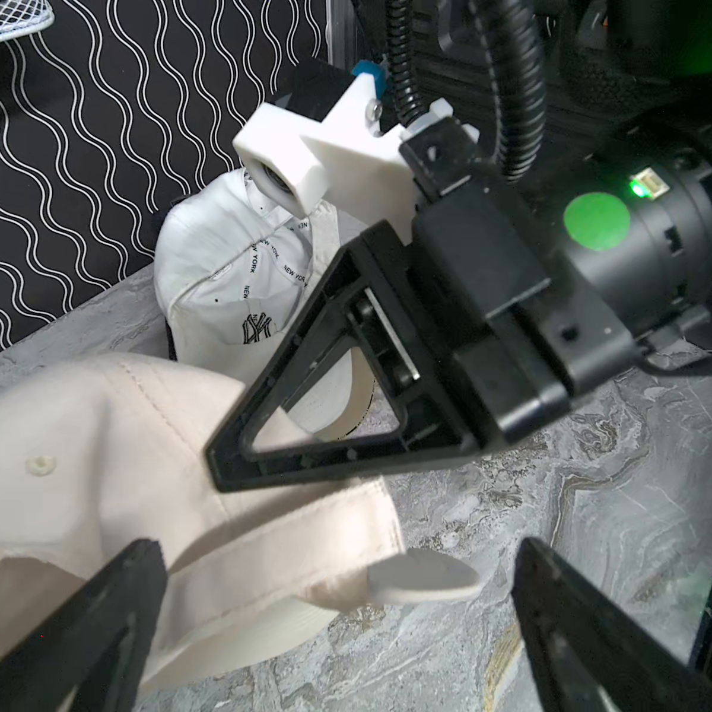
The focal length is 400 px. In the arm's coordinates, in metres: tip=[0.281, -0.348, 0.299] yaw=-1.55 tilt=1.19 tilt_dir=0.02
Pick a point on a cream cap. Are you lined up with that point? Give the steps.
Cream cap: at (23, 470)
Spot straight below the gripper: (342, 663)
Offset right in the image ≈ -0.102 m
Offset up in the image ≈ 0.030 m
Image right, in the arm's axes = (cos(yaw), sin(yaw)) = (cos(-1.55), sin(-1.55)) = (0.021, -1.000)
Image up, in the arm's axes = (-sin(yaw), cos(yaw)) = (1.000, 0.021)
Move = offset right × image right + offset up × image up = -0.102 × (0.021, -1.000) + 0.030 × (1.000, 0.021) = (0.028, 0.103) m
Goal = tip + move = (0.281, -0.348) + (0.028, 0.103) = (0.309, -0.245) m
Distance to move = √(0.028² + 0.103²) = 0.107 m
Lined up (within 0.02 m)? 0.107 ≥ 0.02, so no
